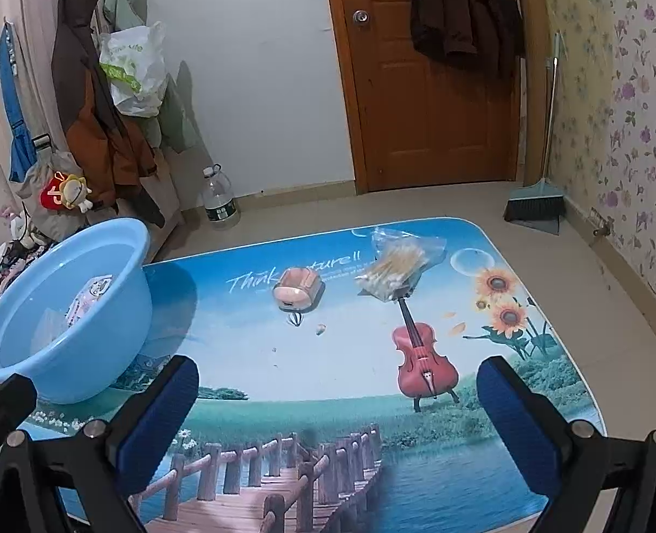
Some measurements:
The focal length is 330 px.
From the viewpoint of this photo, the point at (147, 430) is 7 cm away.
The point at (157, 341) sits 31 cm from the camera.
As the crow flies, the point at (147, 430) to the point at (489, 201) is 171 cm.
